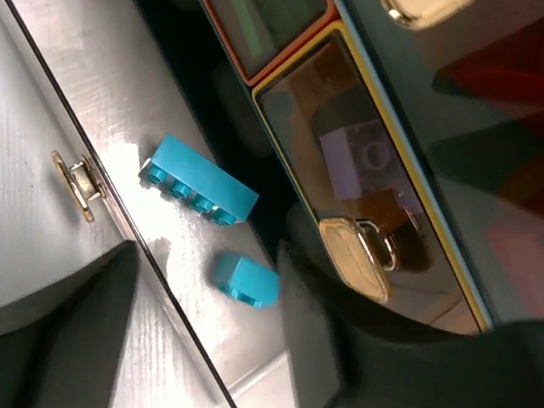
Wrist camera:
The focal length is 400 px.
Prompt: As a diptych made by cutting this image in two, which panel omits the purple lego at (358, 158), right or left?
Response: left

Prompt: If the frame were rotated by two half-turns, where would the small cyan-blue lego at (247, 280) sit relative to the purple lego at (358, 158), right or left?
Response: left

